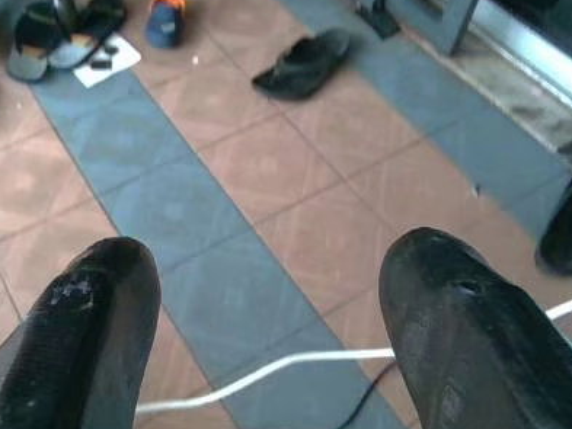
Query: Is pixel (207, 338) less than 60 cm away from where the picture was taken?
(A) No (B) Yes
Result: (A)
Query: Is pixel (45, 259) less than 60 cm away from where the picture was taken?
(A) No (B) Yes
Result: (A)
Query: Is pixel (406, 341) less than 20 cm away from where the picture was taken?
(A) No (B) Yes
Result: (B)
Query: Is pixel (67, 98) less than 300 cm away from where the picture was taken?
(A) No (B) Yes
Result: (B)
Query: Is pixel (19, 133) less than 250 cm away from where the picture was taken?
(A) No (B) Yes
Result: (B)
Query: Is pixel (350, 57) less than 50 cm away from where the picture was taken?
(A) No (B) Yes
Result: (A)
Query: please estimate depth for pixel (435, 281)
(A) 8 cm (B) 14 cm
Result: (A)
